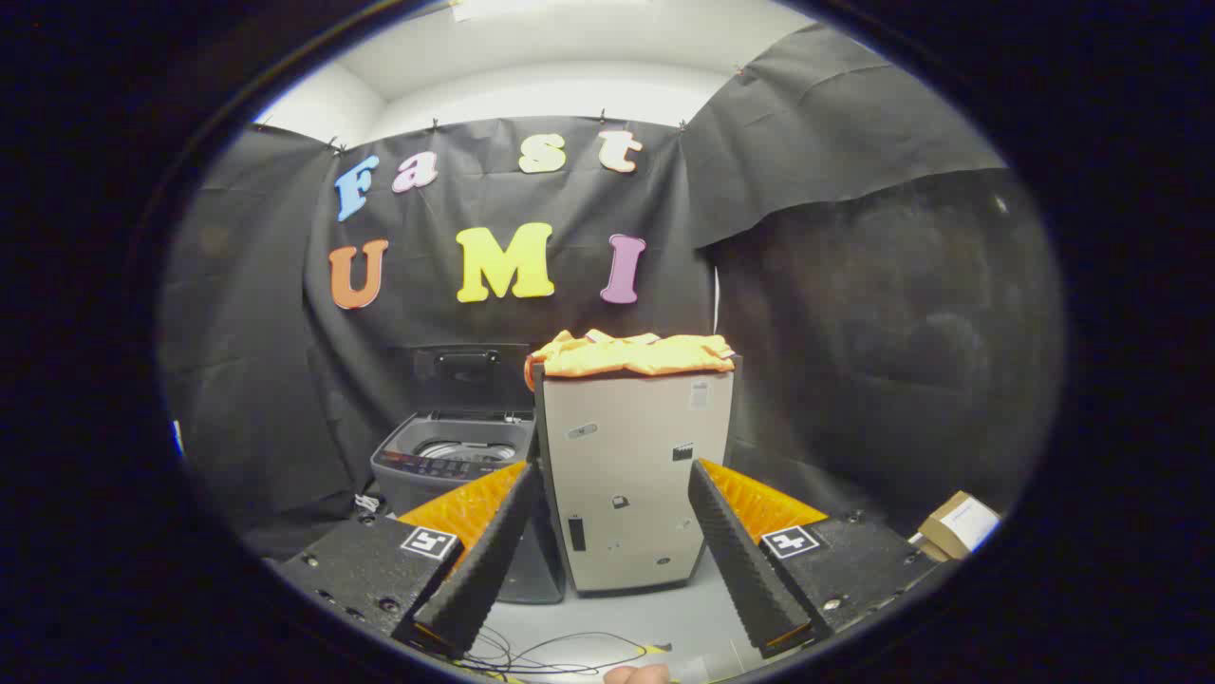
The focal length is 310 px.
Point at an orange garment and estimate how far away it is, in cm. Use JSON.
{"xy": [575, 357], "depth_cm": 50.8}
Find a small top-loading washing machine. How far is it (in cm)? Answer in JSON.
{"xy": [470, 435], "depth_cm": 76.6}
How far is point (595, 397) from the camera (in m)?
0.492
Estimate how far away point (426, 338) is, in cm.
101.0
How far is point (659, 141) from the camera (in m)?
1.089
